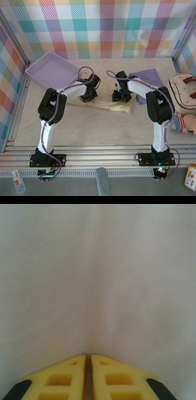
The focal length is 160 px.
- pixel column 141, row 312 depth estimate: 0.10 metres
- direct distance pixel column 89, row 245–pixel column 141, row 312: 0.05 metres
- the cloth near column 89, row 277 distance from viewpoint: 0.09 metres
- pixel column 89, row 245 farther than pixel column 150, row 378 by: 0.02 metres
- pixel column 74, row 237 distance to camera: 0.08 metres
